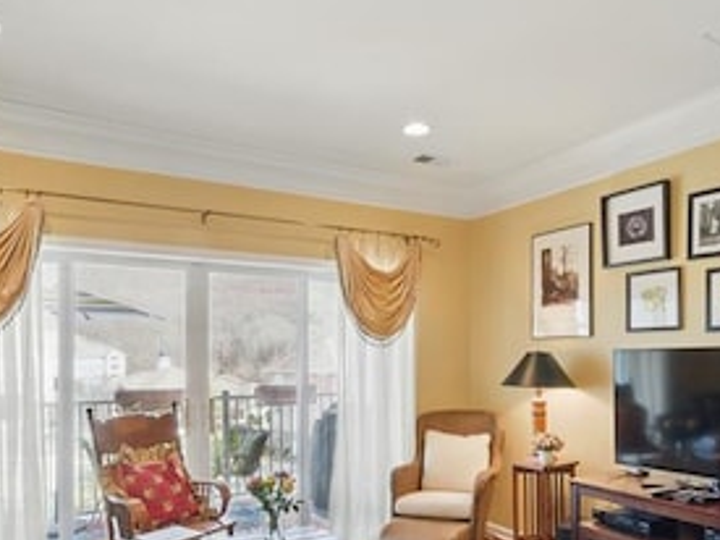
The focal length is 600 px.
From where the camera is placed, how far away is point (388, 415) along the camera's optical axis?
4.20 m

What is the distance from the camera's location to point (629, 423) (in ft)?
9.83

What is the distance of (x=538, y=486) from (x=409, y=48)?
8.76ft

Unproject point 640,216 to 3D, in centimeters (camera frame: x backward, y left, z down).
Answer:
(-342, -164, -28)

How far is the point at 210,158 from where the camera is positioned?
3.86m

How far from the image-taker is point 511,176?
4.36 m

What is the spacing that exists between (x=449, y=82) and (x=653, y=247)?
4.88 ft

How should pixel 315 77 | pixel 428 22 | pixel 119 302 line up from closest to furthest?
pixel 428 22, pixel 315 77, pixel 119 302

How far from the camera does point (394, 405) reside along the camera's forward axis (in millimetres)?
4242

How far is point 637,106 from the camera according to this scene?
3.18 meters

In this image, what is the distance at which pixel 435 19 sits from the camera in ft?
8.10

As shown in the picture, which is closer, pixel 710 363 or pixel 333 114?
pixel 710 363

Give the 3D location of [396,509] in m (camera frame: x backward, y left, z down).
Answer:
(-3.65, -0.24, 1.57)

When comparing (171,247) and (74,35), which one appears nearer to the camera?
(74,35)

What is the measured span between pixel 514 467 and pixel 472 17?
2.60 m

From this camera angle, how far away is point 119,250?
361cm

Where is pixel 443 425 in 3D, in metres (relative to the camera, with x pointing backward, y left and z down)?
(-4.12, -0.61, 1.14)

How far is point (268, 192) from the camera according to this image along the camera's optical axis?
4053 millimetres

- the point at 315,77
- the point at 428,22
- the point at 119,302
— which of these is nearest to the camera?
the point at 428,22

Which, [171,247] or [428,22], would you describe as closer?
[428,22]

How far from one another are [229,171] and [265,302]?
0.86 metres

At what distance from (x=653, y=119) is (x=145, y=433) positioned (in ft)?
10.8

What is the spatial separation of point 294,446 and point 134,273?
153 cm
